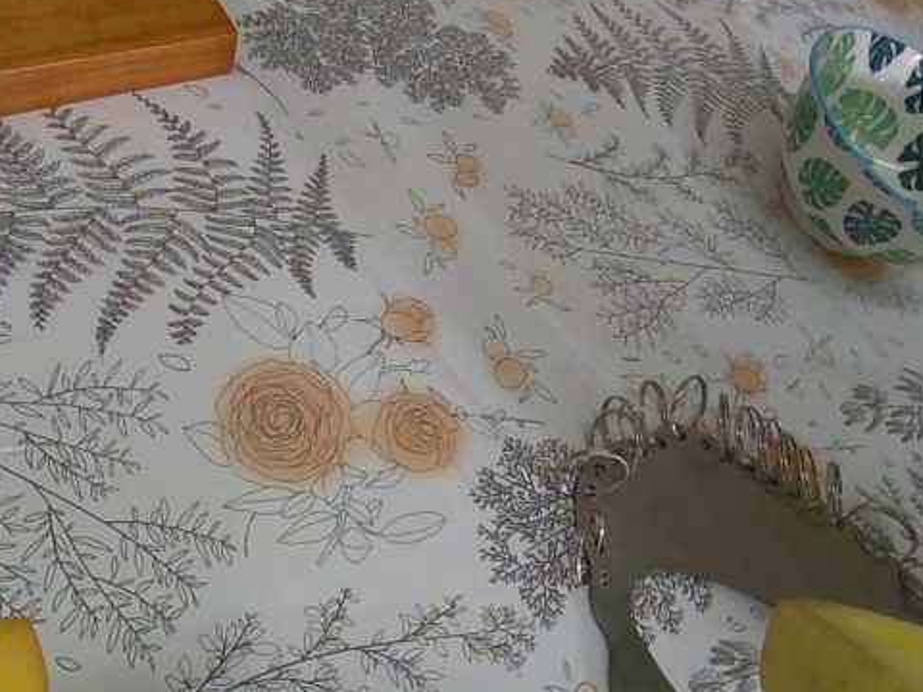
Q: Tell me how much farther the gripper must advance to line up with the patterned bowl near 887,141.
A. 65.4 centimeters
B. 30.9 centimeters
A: B. 30.9 centimeters
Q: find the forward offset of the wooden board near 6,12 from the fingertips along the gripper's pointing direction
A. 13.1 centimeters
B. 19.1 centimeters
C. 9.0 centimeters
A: B. 19.1 centimeters
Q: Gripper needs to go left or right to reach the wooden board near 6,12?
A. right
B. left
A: B. left
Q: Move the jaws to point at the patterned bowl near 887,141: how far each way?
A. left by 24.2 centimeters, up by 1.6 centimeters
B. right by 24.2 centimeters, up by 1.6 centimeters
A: B. right by 24.2 centimeters, up by 1.6 centimeters
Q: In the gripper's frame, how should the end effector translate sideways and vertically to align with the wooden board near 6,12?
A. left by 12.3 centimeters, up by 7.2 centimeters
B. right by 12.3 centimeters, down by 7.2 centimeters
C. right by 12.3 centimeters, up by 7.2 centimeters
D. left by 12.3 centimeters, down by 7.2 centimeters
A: A. left by 12.3 centimeters, up by 7.2 centimeters
